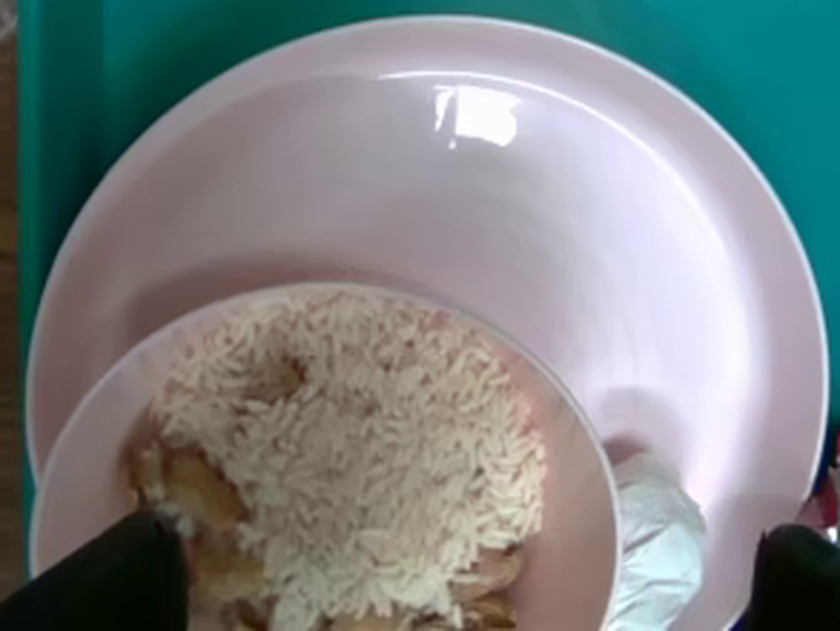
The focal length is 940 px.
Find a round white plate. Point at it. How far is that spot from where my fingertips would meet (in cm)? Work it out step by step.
Where the fingertips would meet: pixel (463, 562), depth ≈ 9.5 cm
Round white plate: pixel (454, 159), depth ≈ 22.1 cm
Ahead = object depth - fingertip depth = 22.1 - 9.5 = 12.6 cm
Right of the fingertips ≈ -0.3 cm
Down from the fingertips ≈ -5.1 cm
Distance = √(ahead² + right² + down²) = √(12.6² + (-0.3)² + (-5.1)²) = 13.6 cm
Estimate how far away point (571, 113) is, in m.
0.217
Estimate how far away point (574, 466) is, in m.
0.211
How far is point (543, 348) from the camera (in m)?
0.235
